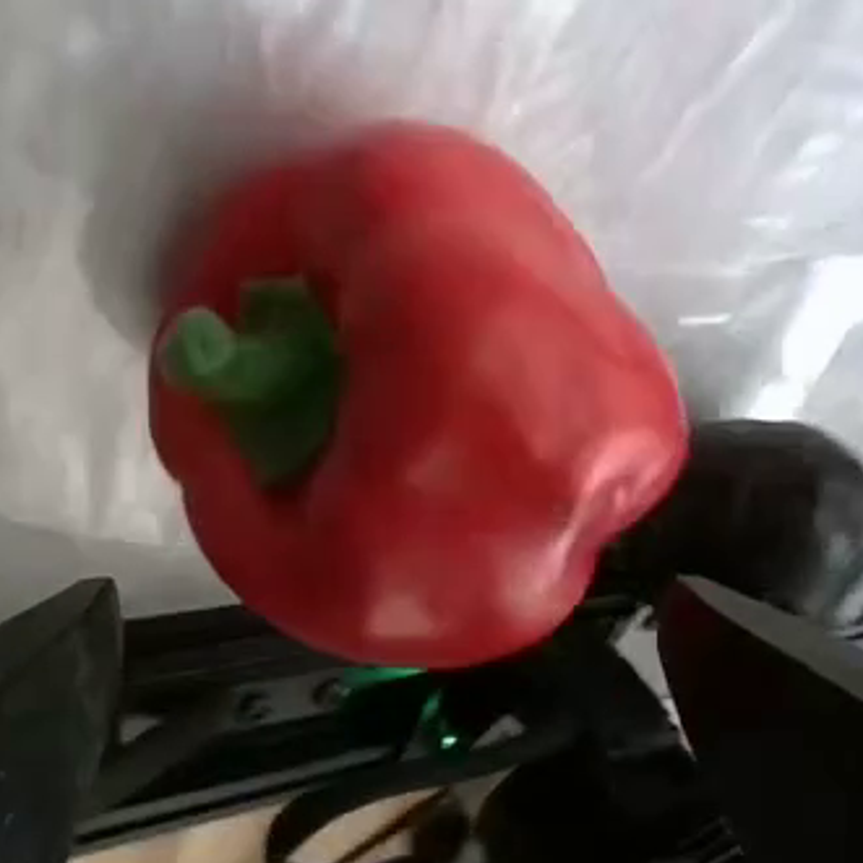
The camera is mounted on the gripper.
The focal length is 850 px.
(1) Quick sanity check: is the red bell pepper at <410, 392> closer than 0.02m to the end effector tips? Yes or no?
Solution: No
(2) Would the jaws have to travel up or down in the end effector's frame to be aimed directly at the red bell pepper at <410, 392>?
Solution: Up
